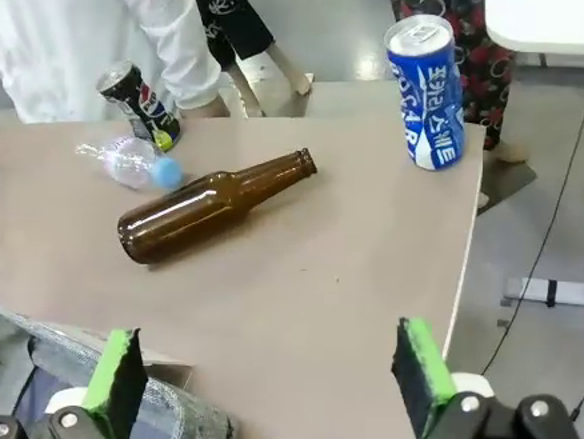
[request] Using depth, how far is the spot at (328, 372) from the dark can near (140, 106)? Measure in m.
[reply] The distance is about 0.354 metres.
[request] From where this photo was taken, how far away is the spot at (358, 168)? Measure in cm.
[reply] 44.4 centimetres or so.
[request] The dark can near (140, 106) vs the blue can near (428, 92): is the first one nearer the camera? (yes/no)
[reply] No.
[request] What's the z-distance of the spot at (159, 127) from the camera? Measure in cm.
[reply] 54.0 centimetres or so.
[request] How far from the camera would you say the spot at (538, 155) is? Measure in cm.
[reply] About 139.0 centimetres.
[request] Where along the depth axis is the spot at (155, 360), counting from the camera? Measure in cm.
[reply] That's 38.4 centimetres.
